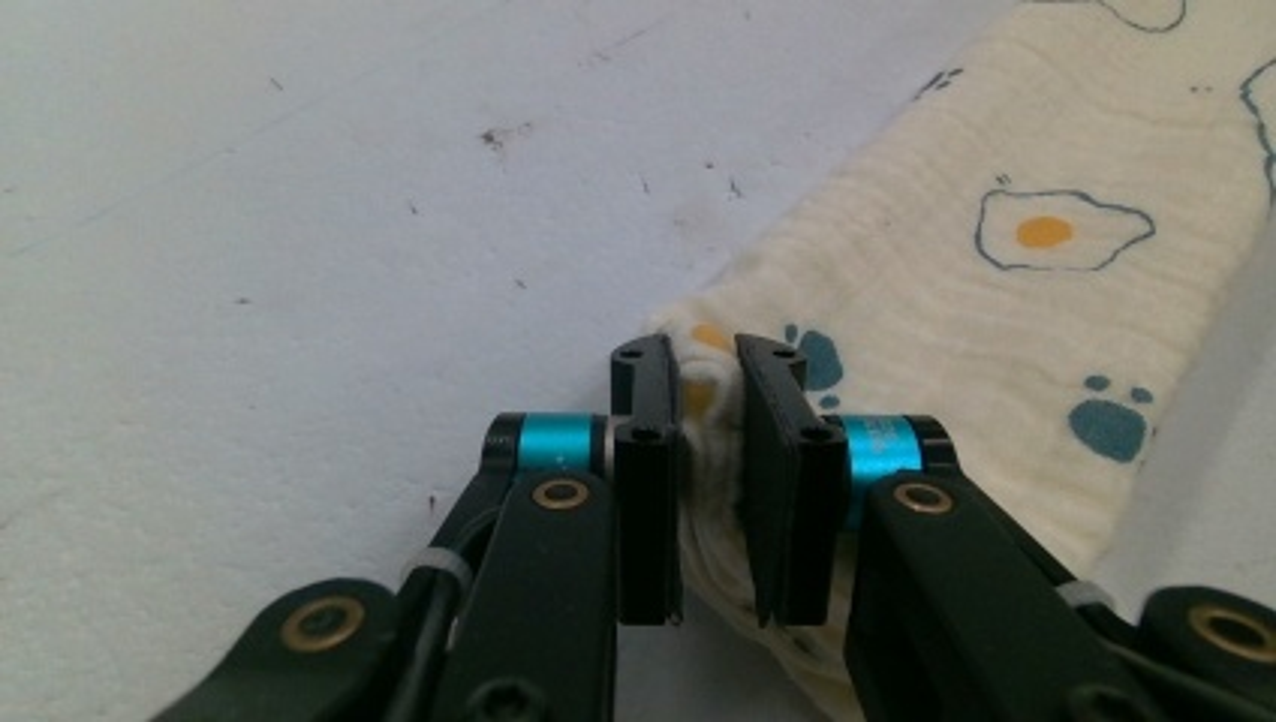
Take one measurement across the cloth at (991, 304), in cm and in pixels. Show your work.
Physical span ≈ 8.4 cm
Edges: (860, 150), (1136, 473)
Span in the image = √((1136 − 860)² + (473 − 150)²) = 425 px
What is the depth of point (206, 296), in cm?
13.0
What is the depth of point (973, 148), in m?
0.150
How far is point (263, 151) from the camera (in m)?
0.151
